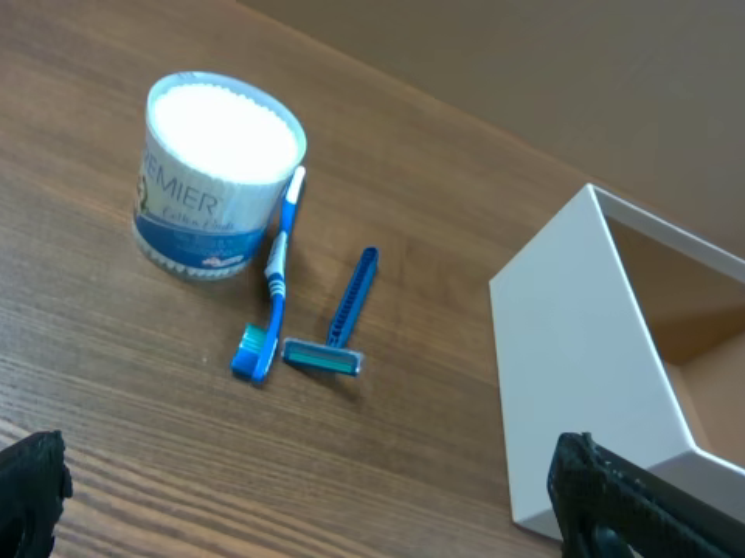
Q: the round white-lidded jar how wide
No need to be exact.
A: 7 centimeters
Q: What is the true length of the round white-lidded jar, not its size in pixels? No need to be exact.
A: 11 centimeters
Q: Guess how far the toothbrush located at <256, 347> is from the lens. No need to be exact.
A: 26 centimeters
